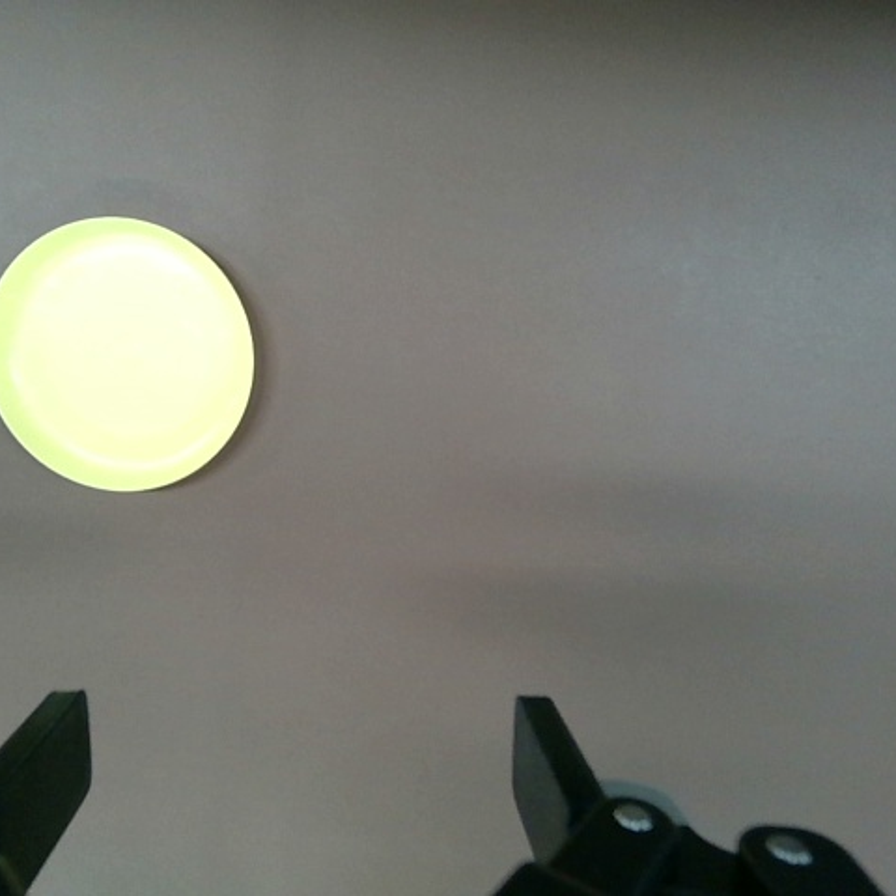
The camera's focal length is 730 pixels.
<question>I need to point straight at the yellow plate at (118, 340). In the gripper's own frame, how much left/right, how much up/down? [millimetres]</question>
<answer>152 millimetres to the left, 96 millimetres up.</answer>
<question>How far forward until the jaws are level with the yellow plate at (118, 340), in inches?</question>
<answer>13.8 inches.</answer>
